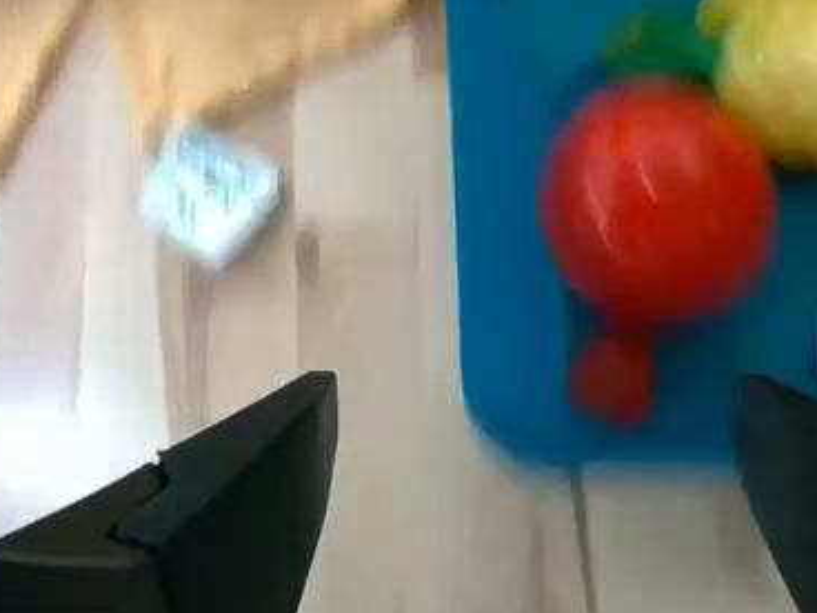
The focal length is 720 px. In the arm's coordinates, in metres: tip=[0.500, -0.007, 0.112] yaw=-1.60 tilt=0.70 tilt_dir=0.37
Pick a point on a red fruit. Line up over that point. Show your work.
Red fruit: at (613, 363)
Spot straight below the gripper: (586, 429)
Offset right in the picture ~ 0.002 m
Offset up in the picture ~ 0.018 m
Picture right, in the arm's axes = (cos(yaw), sin(yaw)) = (cos(-1.60), sin(-1.60)) = (-0.029, -1.000)
Picture up, in the arm's axes = (-sin(yaw), cos(yaw)) = (1.000, -0.029)
Move = offset right * picture right + offset up * picture up = 0.002 * (-0.029, -1.000) + 0.018 * (1.000, -0.029) = (0.018, -0.003) m
Target = tip + move = (0.500, -0.007) + (0.018, -0.003) = (0.518, -0.010) m
Distance to move = sqrt(0.018**2 + (-0.003)**2) = 0.018 m
Lined up already (within 0.02 m)? 0.018 < 0.02, so yes
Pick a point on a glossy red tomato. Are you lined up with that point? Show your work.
Glossy red tomato: at (658, 185)
Spot straight below the gripper: (586, 429)
Offset right in the picture ~ 0.018 m
Offset up in the picture ~ 0.053 m
Picture right, in the arm's axes = (cos(yaw), sin(yaw)) = (cos(-1.60), sin(-1.60)) = (-0.029, -1.000)
Picture up, in the arm's axes = (-sin(yaw), cos(yaw)) = (1.000, -0.029)
Move = offset right * picture right + offset up * picture up = 0.018 * (-0.029, -1.000) + 0.053 * (1.000, -0.029) = (0.052, -0.020) m
Target = tip + move = (0.500, -0.007) + (0.052, -0.020) = (0.552, -0.027) m
Distance to move = sqrt(0.052**2 + (-0.020)**2) = 0.056 m
Lined up (within 0.02 m)? 0.056 >= 0.02, so no
